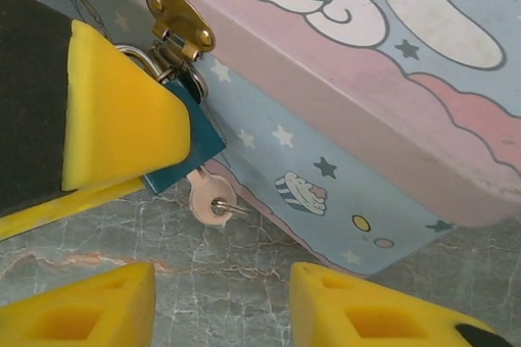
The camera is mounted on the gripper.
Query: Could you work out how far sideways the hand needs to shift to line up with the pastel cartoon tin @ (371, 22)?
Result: Approximately 34mm to the right.
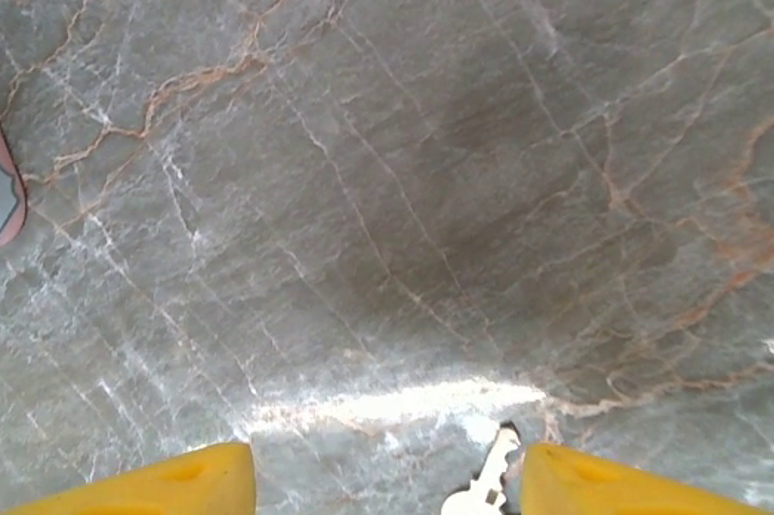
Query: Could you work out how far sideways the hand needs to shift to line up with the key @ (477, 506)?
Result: Approximately 19mm to the right.
